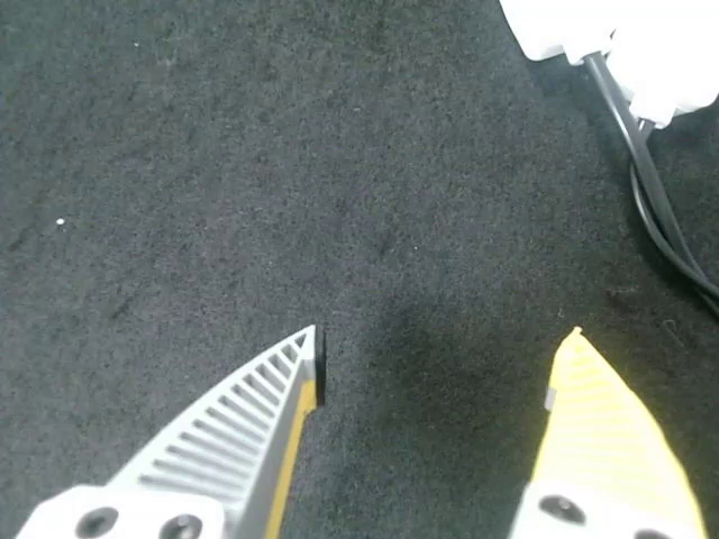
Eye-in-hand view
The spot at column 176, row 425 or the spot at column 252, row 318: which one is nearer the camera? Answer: The spot at column 176, row 425
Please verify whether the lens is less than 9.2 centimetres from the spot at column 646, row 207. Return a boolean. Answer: False
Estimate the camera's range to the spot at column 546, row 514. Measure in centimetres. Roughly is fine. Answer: 7 centimetres
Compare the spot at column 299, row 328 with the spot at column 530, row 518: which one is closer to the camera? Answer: The spot at column 530, row 518
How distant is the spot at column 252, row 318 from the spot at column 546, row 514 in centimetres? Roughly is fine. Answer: 10 centimetres
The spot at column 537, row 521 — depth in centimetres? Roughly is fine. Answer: 7 centimetres
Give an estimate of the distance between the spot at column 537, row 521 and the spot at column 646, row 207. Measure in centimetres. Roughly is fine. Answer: 12 centimetres
